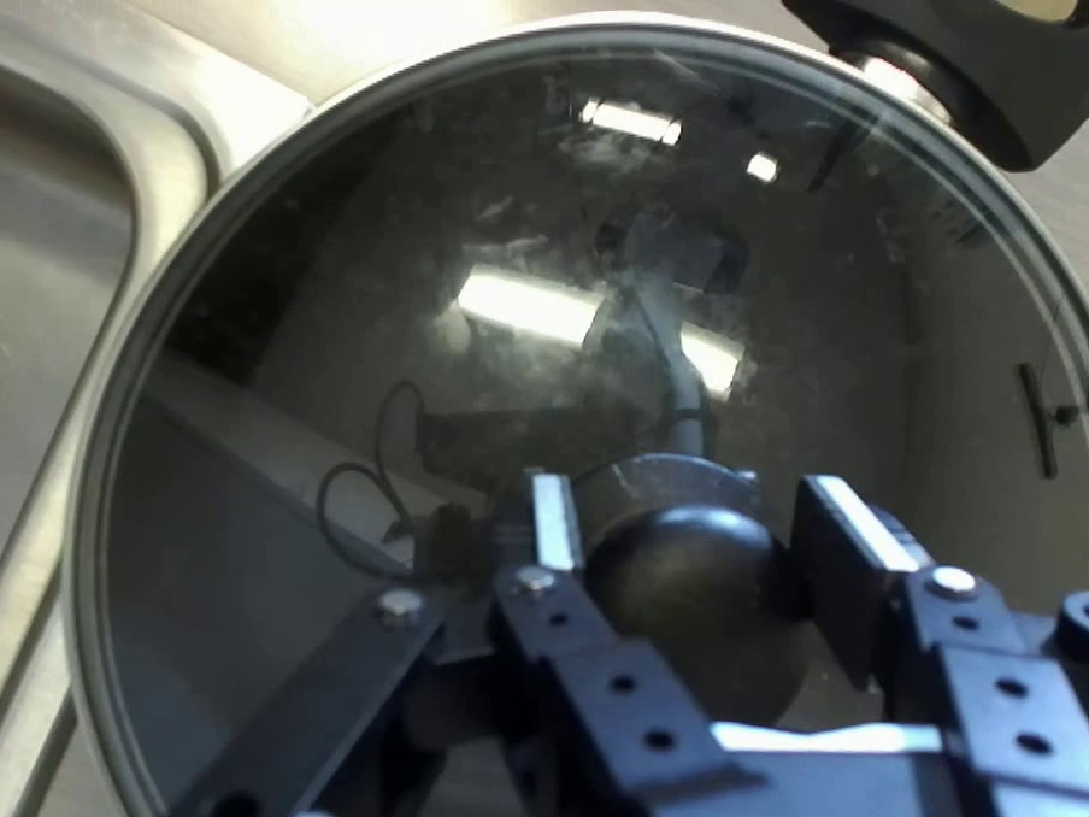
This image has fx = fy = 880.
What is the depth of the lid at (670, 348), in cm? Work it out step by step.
Physical span ~ 23.9 cm
Endpoints: (83, 487), (1058, 257)
Span in the image = sqrt((1058 - 83)**2 + (487 - 257)**2) = 1002 px
Distance = focal length * physical span / span in the image = 880 * 23.9 / 1002 = 21.0 cm
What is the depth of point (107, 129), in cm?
28.0
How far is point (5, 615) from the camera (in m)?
0.298
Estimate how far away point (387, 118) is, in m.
0.211
